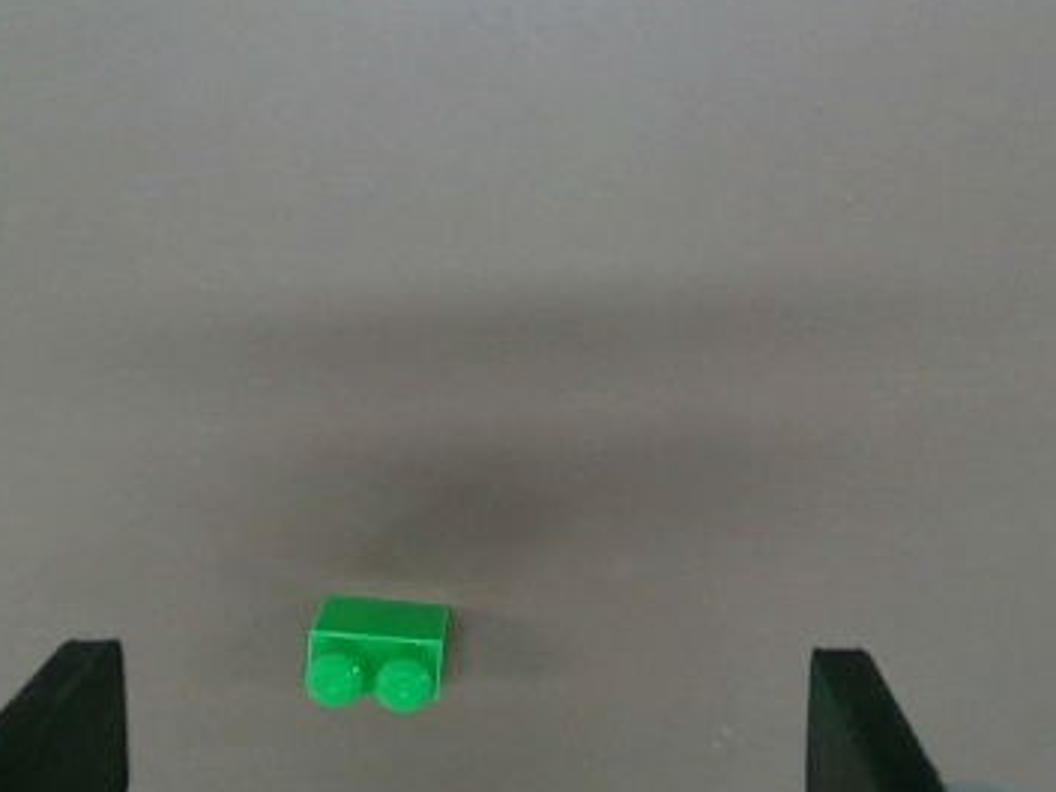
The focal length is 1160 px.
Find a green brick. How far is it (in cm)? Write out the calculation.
Position in the image: (381, 653)
Endpoints: (306, 648), (443, 660)
Size in the image = √((443 − 306)² + (660 − 648)²) = 138 px
True size ≈ 6.4 cm
Depth = focal length × true size / size in the image = 1160 × 6.4 / 138 = 53.8 cm
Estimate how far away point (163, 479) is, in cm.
56.4
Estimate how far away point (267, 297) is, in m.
0.55
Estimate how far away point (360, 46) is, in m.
0.54
